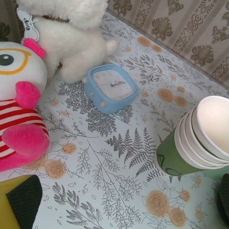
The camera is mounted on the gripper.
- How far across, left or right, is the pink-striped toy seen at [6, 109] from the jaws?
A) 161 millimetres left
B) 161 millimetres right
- A
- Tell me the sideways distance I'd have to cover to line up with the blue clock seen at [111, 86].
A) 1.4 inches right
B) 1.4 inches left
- B
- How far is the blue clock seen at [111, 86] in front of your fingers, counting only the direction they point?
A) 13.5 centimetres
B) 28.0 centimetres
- B
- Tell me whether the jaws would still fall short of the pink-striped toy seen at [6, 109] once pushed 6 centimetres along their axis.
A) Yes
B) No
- A
